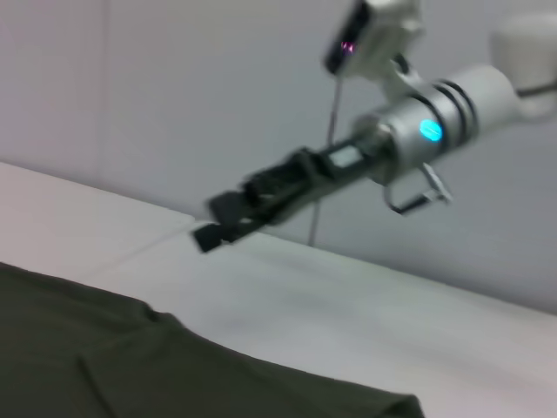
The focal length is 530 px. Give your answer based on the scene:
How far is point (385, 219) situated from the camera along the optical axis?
77.2 centimetres

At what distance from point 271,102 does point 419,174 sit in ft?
0.786

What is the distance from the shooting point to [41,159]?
0.963m

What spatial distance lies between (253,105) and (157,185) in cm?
22.3

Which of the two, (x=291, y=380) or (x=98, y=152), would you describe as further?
(x=98, y=152)

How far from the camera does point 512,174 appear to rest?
0.701 metres

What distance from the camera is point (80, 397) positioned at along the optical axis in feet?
1.300

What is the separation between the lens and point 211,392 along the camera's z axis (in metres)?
0.425

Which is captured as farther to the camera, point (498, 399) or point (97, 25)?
point (97, 25)

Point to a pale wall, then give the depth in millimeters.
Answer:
[218,86], 822 millimeters

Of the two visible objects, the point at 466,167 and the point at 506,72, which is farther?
the point at 466,167

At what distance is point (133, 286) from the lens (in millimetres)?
586

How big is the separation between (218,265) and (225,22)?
0.370m

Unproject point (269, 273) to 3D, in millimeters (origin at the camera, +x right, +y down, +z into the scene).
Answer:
(-5, 80, 686)

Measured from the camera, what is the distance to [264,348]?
50.9 cm

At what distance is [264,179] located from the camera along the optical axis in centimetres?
41.8

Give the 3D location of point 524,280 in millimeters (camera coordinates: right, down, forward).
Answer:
(341, 93, 728)
